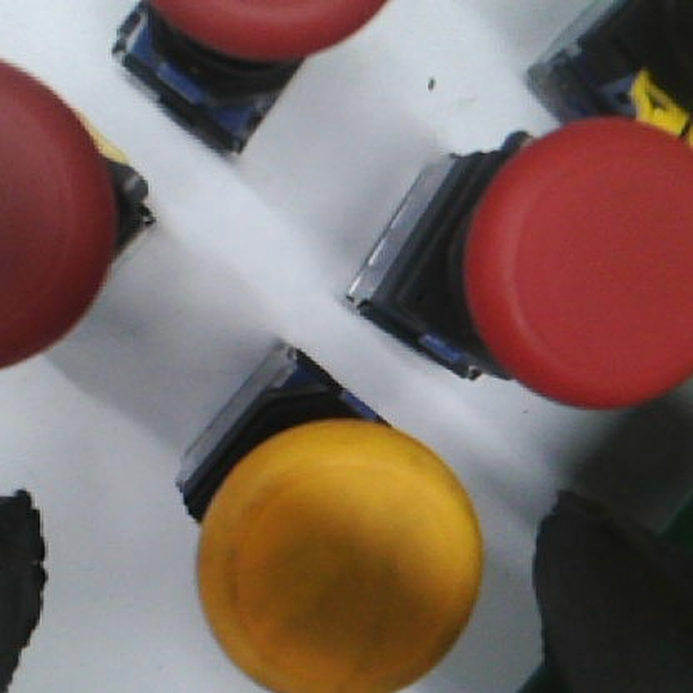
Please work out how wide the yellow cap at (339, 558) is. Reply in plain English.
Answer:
About 0.037 metres, judging by the image.
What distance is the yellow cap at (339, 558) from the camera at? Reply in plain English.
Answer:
That's 0.105 metres.
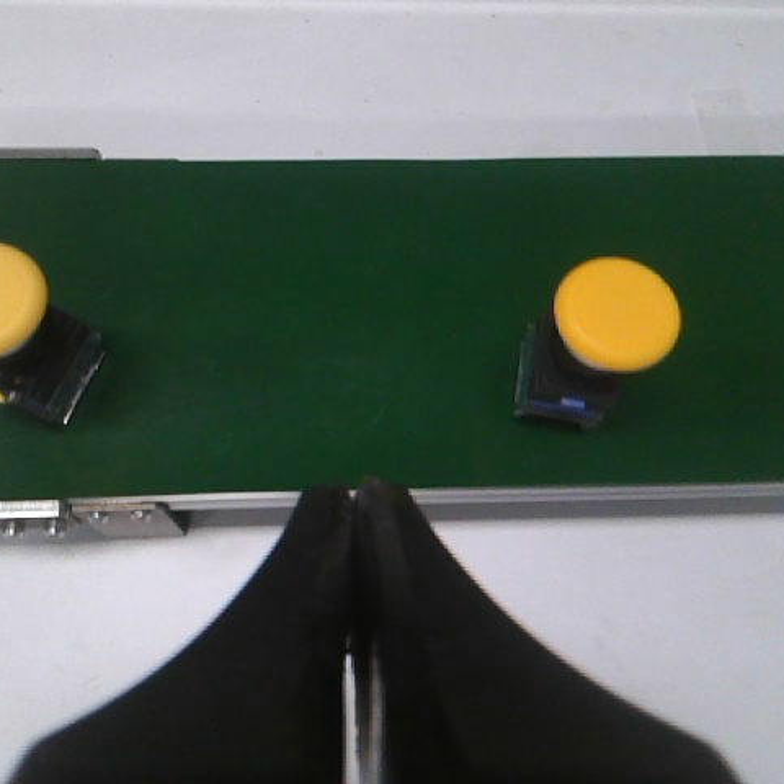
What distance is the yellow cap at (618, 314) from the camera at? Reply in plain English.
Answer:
That's 0.251 metres.
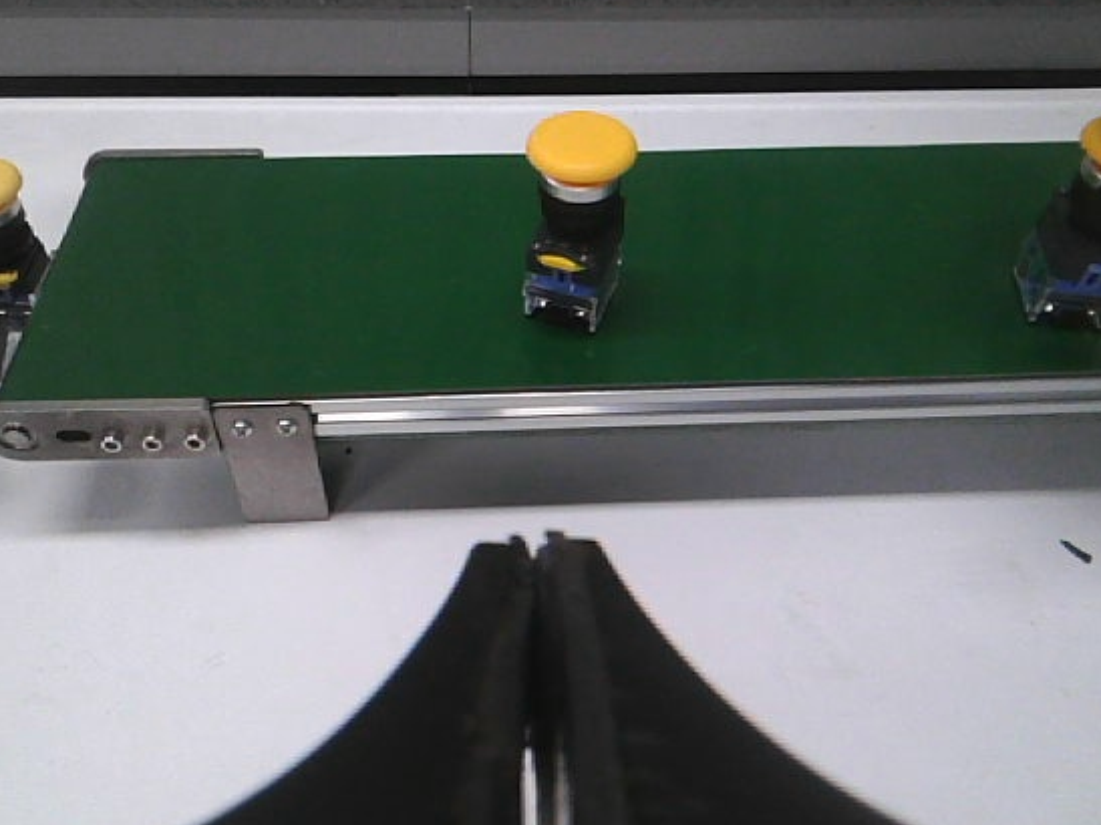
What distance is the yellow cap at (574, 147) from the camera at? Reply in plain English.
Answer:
That's 0.333 metres.
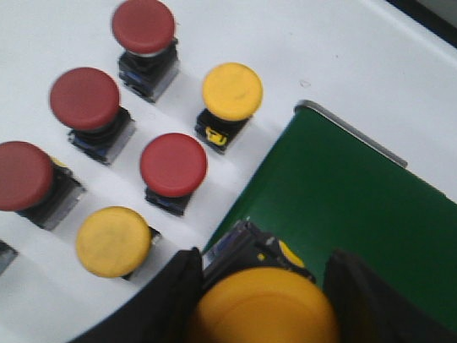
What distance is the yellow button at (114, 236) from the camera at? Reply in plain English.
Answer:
That's 0.222 metres.
